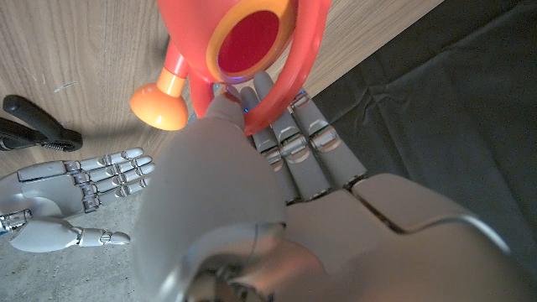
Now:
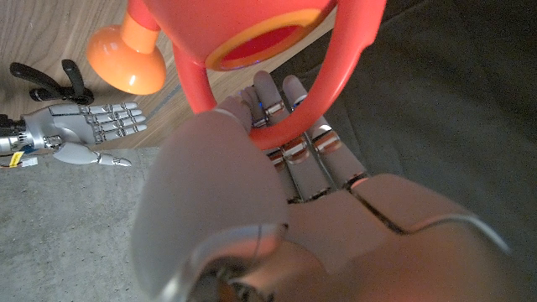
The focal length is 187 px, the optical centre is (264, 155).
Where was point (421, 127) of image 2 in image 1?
out of view
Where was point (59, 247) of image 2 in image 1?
out of view
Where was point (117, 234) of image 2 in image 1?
[133, 289]
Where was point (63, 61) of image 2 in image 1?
[3, 100]
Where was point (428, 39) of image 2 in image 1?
out of view
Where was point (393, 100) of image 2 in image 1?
out of view
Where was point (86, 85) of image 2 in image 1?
[65, 127]
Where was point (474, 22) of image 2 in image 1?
out of view
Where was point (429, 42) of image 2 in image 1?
out of view
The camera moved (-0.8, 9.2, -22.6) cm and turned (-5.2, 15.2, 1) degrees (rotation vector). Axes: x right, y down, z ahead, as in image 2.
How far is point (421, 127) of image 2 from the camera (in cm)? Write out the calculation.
Match in image 1: out of view, so can't triangulate
Depth ≈ 49.3 cm
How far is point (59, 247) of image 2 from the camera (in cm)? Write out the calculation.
Match in image 1: out of view, so can't triangulate
Depth ≈ 66.3 cm
